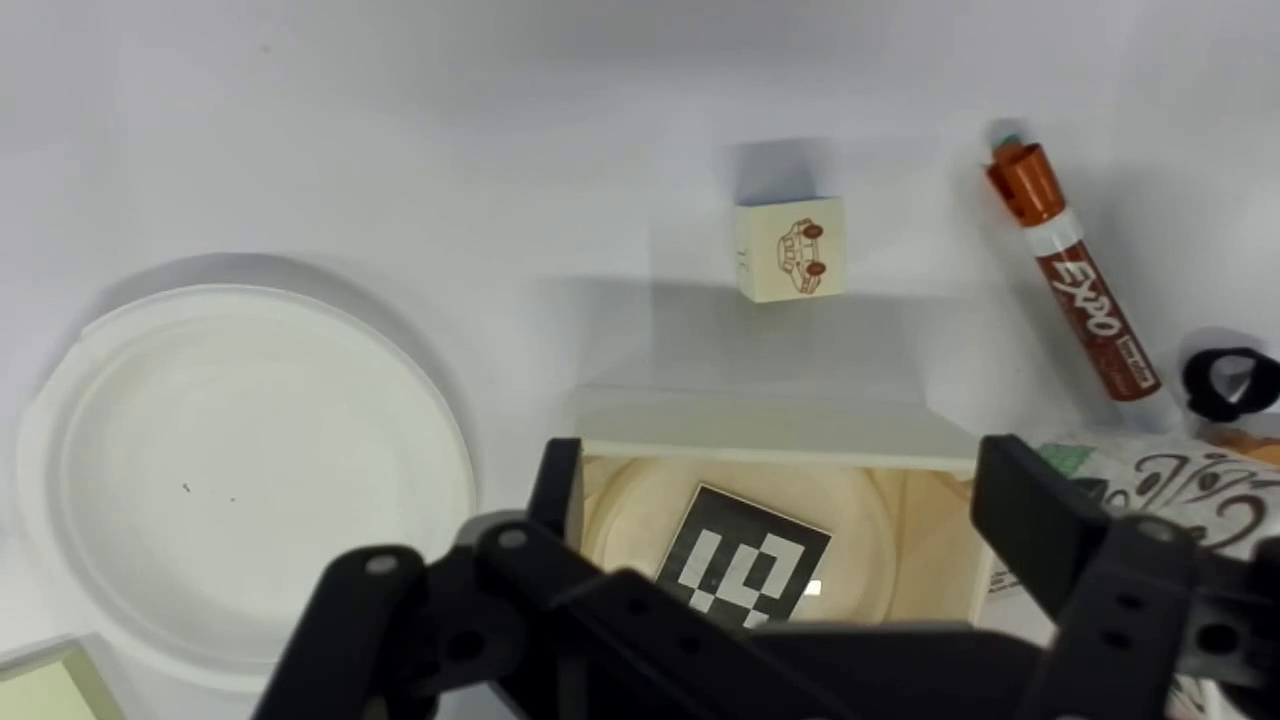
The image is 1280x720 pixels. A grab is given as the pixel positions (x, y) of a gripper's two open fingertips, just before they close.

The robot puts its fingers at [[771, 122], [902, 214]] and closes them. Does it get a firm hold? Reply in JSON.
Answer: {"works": false, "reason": "slips"}

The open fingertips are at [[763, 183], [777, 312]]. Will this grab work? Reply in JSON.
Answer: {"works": true}

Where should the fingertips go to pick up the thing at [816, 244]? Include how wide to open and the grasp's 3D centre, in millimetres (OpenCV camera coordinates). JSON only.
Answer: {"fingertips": [[705, 251], [865, 242]], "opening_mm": 54, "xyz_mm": [47, -40, 248]}

